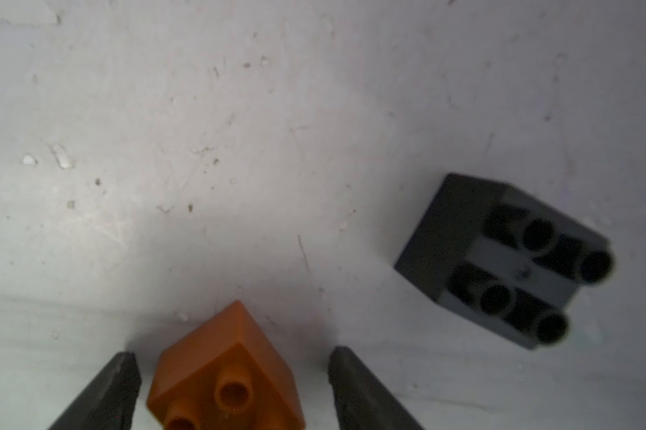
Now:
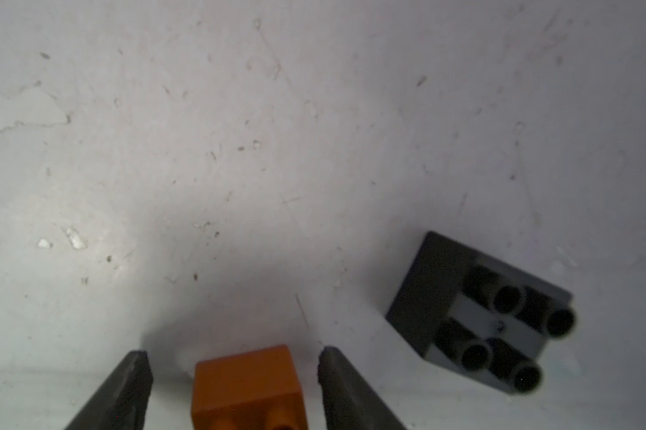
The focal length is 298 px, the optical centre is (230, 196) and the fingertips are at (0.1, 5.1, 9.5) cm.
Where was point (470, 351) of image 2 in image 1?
[490, 293]
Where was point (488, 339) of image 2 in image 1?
[510, 284]
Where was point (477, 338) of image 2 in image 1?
[499, 279]
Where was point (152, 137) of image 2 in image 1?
[150, 46]
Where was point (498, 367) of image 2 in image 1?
[518, 317]
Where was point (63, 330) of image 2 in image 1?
[47, 257]
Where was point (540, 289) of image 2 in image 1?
[573, 232]
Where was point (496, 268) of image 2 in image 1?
[525, 205]
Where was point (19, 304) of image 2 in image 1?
[0, 225]
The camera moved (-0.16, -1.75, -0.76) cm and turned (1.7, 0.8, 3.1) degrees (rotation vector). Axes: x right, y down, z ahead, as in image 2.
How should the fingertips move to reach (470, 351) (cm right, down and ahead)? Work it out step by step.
Same point in image 1: (490, 293)
Lens distortion: small
With the camera's turn undone = (490, 293) rotated by (-1.7, -0.8, -3.1) degrees = (490, 288)
Parallax in y = 288 − 351 = -63 px
Pixels from centre = 288 − 196 = 92 px
Depth = (focal length × move down − pixels from centre × move ahead) / parallax = (298 × (-1.75) − 92 × (-0.76)) / (-63) = (-521.5 − (-69.92)) / (-63) = -451.58 / (-63) = 7.2 cm
Right of the camera ≈ 5.8 cm
Down from the camera ≈ 3.5 cm
Offset = (right, down, depth) − fingertips = (5.8, 3.5, 7.2) − (0.1, 5.1, 9.5) = (5.7, -1.6, -2.3) cm
If I closed now, would that point be between the fingertips? no
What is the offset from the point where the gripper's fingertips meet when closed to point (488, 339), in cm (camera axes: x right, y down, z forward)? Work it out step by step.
Same point in image 1: (510, 284)
Lens distortion: small
With the camera's turn undone = (510, 284) rotated by (-1.7, -0.8, -3.1) degrees = (509, 277)
Parallax in y = 277 − 339 = -62 px
Pixels from centre = 277 − 196 = 81 px
Depth = (focal length × move down − pixels from centre × move ahead) / parallax = (298 × (-1.75) − 81 × (-0.76)) / (-62) = (-521.5 − (-61.56)) / (-62) = -459.94 / (-62) = 7.4 cm
Right of the camera ≈ 6.4 cm
Down from the camera ≈ 3.3 cm
Offset = (right, down, depth) − fingertips = (6.4, 3.3, 7.4) − (0.1, 5.1, 9.5) = (6.3, -1.8, -2.1) cm
If I closed now, would that point be between the fingertips? no
